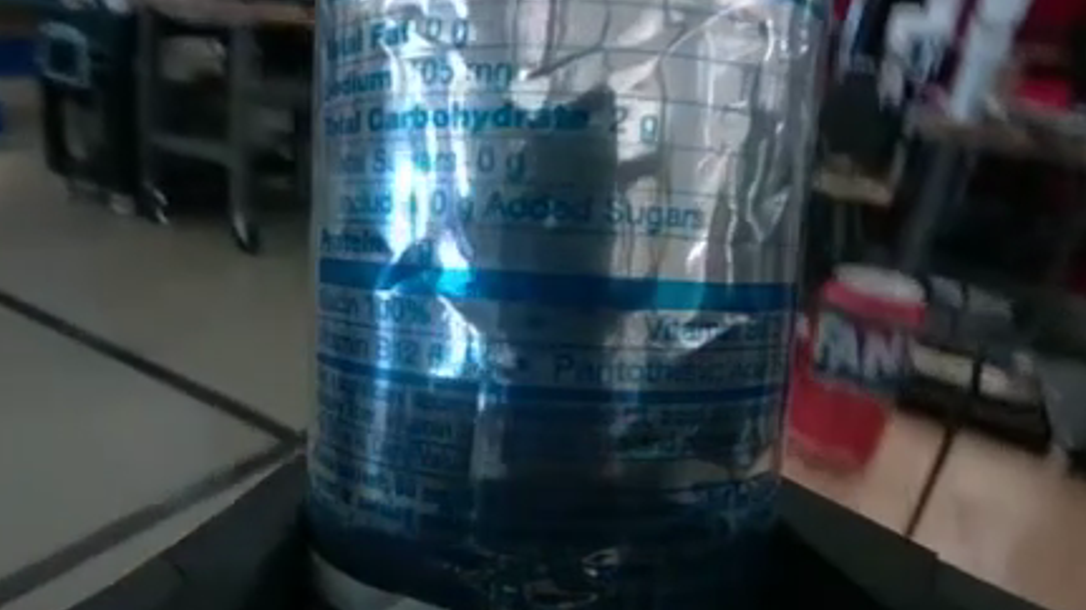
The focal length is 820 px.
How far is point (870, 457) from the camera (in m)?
0.539
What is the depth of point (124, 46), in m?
3.217
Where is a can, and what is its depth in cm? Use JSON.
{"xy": [850, 354], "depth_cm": 50.3}
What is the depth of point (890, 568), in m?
0.074
